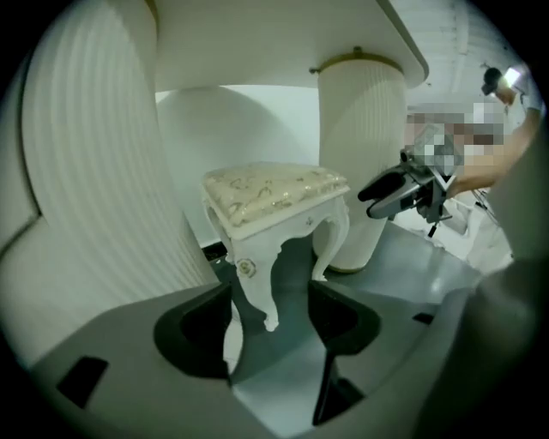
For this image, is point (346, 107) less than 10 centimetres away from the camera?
no

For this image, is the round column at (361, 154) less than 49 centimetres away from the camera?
yes

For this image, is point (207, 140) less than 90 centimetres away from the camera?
yes

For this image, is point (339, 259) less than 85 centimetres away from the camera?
yes

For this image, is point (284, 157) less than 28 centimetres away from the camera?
no

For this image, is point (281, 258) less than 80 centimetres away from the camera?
yes

